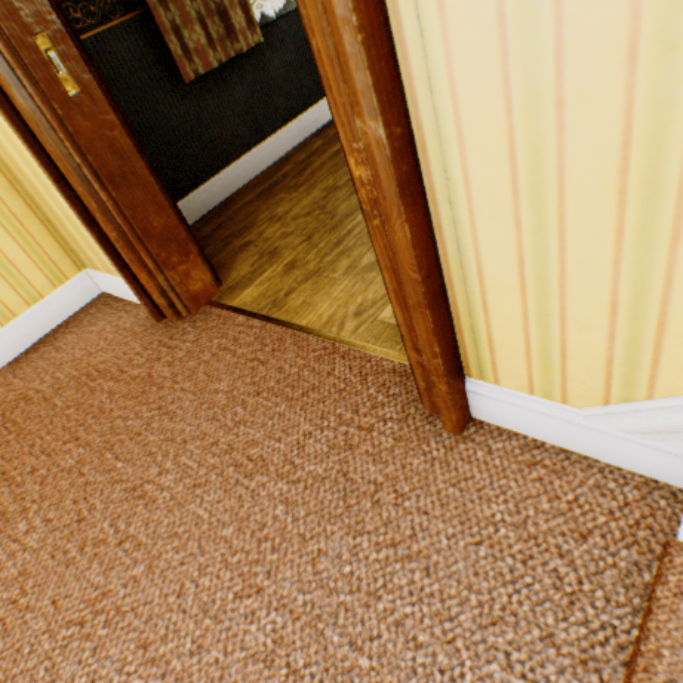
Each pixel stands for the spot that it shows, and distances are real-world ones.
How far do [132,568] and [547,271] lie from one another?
1325 millimetres

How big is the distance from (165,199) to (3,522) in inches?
53.8

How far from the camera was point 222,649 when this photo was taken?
1.10 metres

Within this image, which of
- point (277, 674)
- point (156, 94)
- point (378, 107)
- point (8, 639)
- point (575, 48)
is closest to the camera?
point (575, 48)

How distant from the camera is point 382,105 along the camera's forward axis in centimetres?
77

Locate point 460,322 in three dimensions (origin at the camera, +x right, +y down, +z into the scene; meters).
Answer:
(0.28, -0.05, 1.13)

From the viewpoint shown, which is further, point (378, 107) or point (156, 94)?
point (156, 94)

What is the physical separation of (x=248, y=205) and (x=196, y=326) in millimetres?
1222

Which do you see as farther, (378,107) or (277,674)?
(277,674)

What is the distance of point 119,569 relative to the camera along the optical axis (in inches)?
53.2

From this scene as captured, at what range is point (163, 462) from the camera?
161 centimetres

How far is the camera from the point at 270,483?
1406 mm

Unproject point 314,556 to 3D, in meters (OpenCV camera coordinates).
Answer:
(-0.07, 0.54, 1.20)

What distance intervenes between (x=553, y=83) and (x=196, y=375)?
161cm

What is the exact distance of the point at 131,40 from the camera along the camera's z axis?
8.62ft

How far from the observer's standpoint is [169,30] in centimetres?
268

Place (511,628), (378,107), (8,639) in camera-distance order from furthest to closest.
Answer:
(8,639), (511,628), (378,107)

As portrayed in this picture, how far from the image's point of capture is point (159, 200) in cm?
202

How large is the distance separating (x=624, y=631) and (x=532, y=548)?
210 mm

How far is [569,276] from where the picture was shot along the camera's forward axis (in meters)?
0.86

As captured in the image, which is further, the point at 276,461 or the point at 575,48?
the point at 276,461

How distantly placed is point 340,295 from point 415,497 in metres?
1.00

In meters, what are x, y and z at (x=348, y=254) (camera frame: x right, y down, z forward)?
(0.03, -0.41, 2.23)
